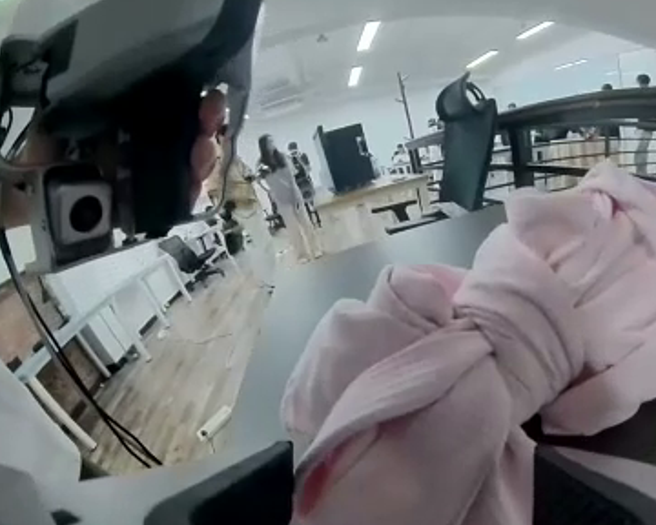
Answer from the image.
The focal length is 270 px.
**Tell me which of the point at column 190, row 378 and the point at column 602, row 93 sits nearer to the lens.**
the point at column 602, row 93

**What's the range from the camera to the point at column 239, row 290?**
11.6 feet

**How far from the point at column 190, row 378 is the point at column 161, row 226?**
7.3 feet

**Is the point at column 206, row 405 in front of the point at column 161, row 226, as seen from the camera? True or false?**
false

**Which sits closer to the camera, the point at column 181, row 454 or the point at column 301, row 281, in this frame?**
the point at column 301, row 281

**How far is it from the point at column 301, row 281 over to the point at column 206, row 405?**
5.1 feet

